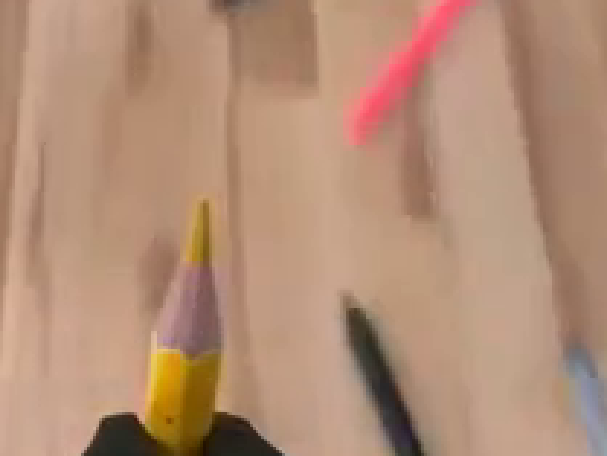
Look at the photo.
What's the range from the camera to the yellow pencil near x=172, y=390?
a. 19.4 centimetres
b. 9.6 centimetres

b

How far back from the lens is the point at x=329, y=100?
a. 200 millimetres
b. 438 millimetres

b

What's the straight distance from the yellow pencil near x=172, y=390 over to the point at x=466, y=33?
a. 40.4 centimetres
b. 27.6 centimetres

a

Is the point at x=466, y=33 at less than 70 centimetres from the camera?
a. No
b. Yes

b

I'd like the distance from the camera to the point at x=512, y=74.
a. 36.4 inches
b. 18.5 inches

b

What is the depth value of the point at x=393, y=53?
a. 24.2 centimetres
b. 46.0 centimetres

b

